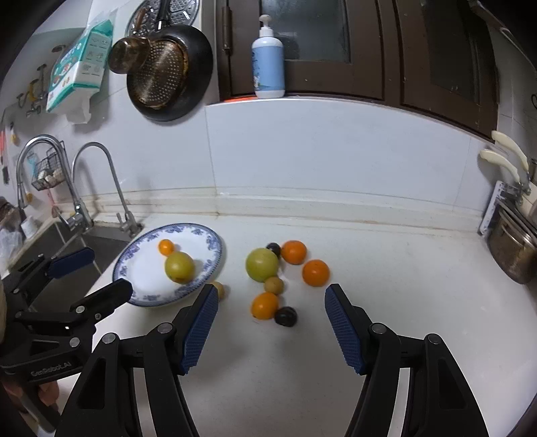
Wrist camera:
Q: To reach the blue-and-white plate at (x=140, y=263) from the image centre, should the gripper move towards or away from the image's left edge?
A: Towards.
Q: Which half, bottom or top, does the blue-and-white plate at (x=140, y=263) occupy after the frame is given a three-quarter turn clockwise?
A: Bottom.
